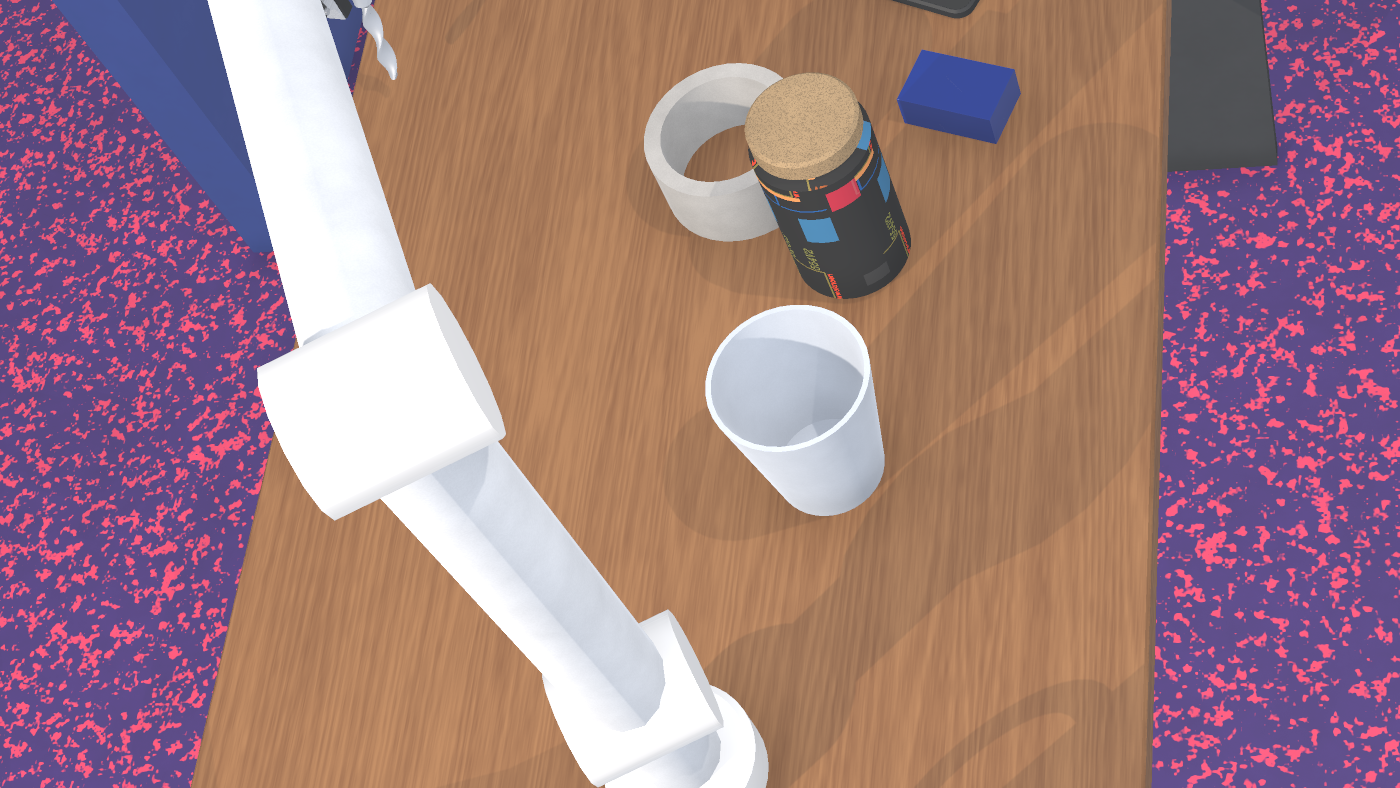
Of point x=527, y=401 and point x=143, y=531, the camera is farther from point x=143, y=531.
The cup near x=797, y=401 appears at a camera distance of 1.28 m.
In this image, the depth of point x=82, y=491 is roughly 2.57 m.
The 3D distance between the cup near x=797, y=401 and point x=707, y=776 comes to 0.23 m.
The distance from the camera to the jar near x=827, y=185 is 1.24 m.
